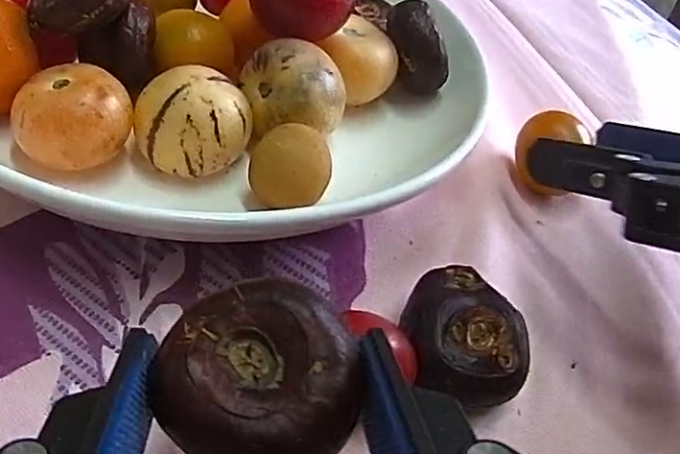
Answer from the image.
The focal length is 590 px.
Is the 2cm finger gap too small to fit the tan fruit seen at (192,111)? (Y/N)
Y
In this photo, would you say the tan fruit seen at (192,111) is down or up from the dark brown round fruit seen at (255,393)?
Up
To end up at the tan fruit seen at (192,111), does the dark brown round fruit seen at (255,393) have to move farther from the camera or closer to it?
Farther
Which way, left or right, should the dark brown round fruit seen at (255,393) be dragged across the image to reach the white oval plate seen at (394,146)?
Right
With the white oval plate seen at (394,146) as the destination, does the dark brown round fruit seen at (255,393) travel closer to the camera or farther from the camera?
Farther
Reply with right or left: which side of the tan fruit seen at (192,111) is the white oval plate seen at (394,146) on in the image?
Right
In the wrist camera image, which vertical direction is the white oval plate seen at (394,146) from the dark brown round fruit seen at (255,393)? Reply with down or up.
Up
